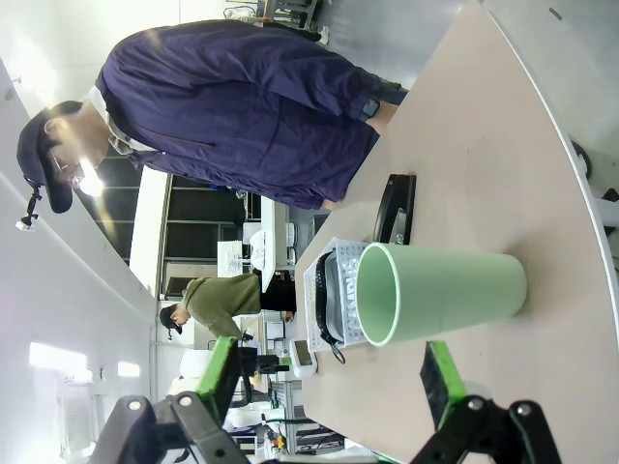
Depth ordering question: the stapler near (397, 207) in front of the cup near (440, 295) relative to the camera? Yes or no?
No

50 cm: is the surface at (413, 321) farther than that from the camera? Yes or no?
No

